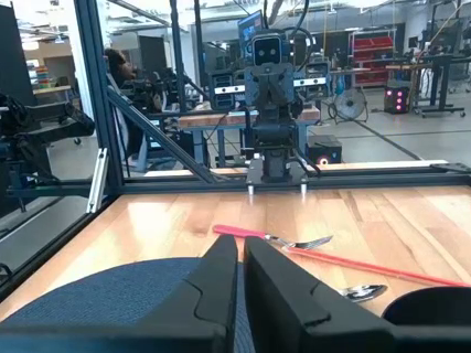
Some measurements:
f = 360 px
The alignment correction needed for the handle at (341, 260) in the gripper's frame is 17.8 centimetres right and 20.5 centimetres down.
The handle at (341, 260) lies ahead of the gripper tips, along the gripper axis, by 34.3 centimetres.
